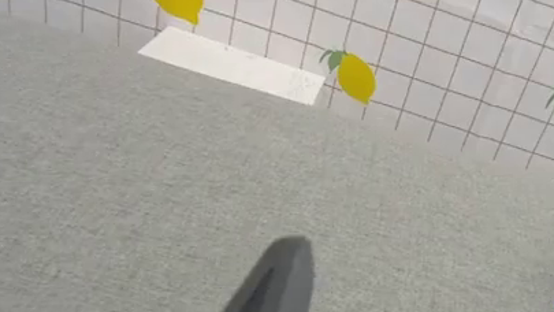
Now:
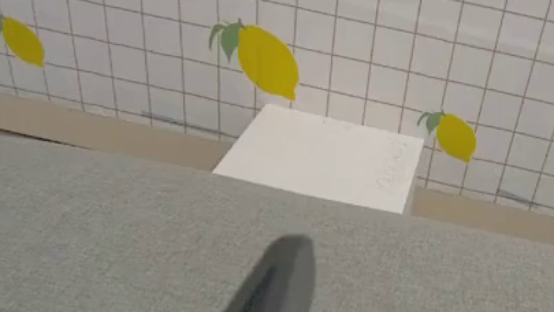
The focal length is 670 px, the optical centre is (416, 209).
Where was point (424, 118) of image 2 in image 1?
[327, 56]
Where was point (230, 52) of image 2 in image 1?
out of view
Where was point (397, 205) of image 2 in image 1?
hidden
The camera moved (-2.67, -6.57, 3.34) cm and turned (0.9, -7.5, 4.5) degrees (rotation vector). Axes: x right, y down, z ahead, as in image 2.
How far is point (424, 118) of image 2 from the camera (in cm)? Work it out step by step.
In image 1: (327, 56)
Lens distortion: small
Corrected for the turn = (327, 56) rotated by (-0.9, 7.5, -4.5) degrees = (404, 72)
Parallax in y = 72 - 118 = -46 px
Pixels from centre = 72 - 209 = -137 px
Depth = (focal length * move down - pixels from centre * move ahead) / parallax = (670 * (-6.57) - (-137) * 3.34) / (-46) = (-4401.9 - (-457.58)) / (-46) = -3944.32 / (-46) = 85.7 cm
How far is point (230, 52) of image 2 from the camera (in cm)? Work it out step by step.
In image 1: out of view, so can't triangulate
Depth: about 84.3 cm
